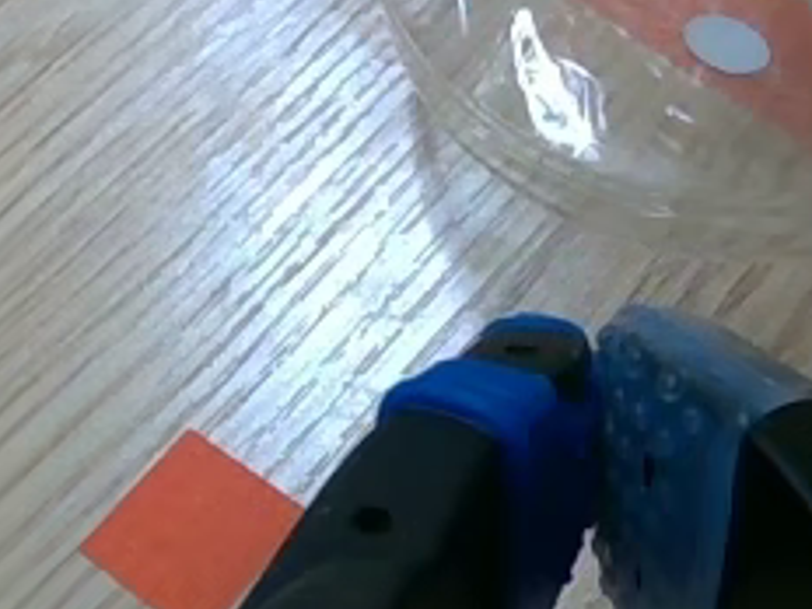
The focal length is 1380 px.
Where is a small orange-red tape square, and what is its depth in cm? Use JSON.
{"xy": [197, 526], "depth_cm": 16.6}
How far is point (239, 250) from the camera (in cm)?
18.4
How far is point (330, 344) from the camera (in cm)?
17.6
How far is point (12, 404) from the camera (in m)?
0.175
